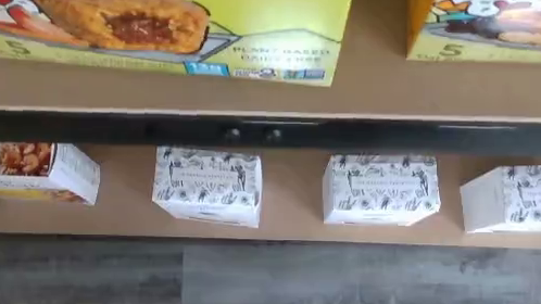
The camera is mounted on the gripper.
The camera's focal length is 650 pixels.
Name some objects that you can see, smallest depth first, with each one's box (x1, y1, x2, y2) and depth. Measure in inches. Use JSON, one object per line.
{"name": "white and yellow box", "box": [323, 154, 440, 226], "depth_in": 29.4}
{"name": "white and yellow box", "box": [152, 147, 262, 228], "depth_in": 29.6}

